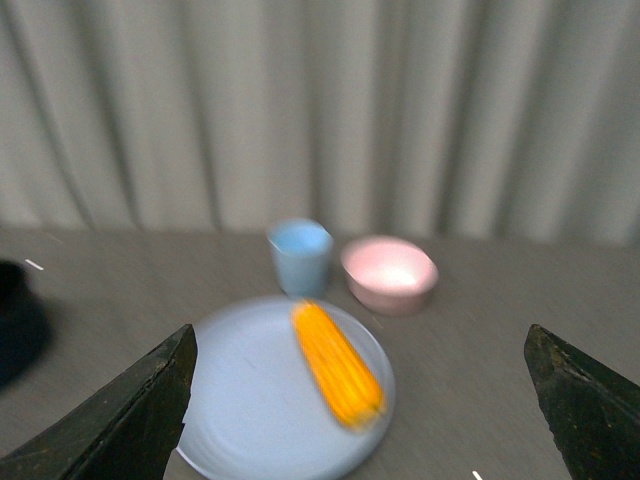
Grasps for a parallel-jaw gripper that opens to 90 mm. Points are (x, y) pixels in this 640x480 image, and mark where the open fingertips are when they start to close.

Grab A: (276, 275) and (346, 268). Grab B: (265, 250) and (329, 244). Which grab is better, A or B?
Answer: B

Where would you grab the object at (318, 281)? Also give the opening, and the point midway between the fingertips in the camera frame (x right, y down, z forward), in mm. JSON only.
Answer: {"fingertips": [[266, 252], [332, 250]], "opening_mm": 90, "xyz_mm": [-28, 9, 539]}

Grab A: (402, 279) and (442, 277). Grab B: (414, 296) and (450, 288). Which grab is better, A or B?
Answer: A

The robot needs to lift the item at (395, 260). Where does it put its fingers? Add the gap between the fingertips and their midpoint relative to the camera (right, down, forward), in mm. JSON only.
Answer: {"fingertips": [[402, 276], [438, 271]], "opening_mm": 54, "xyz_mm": [140, 41, 560]}

